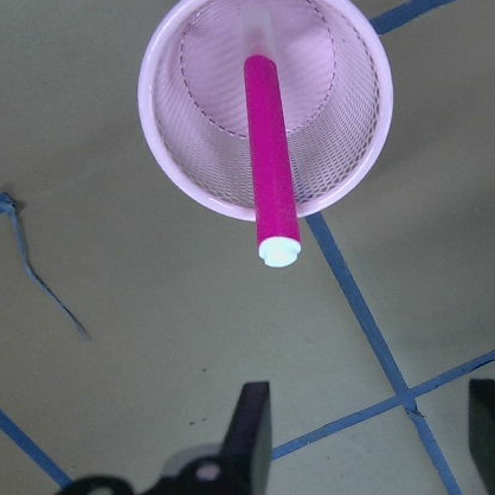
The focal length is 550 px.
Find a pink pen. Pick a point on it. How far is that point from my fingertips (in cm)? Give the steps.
Where the fingertips would meet: at (368, 409), depth ≈ 16.0 cm
Pink pen: at (280, 245), depth ≈ 18.1 cm
Forward = object depth - fingertip depth = 18.1 - 16.0 = 2.1 cm
Right of the fingertips ≈ -2.8 cm
Down from the fingertips ≈ -4.6 cm
Distance = √(forward² + right² + down²) = √(2.1² + (-2.8)² + (-4.6)²) = 5.8 cm
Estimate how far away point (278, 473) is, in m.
0.409
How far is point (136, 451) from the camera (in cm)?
38.0
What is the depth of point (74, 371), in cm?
34.6
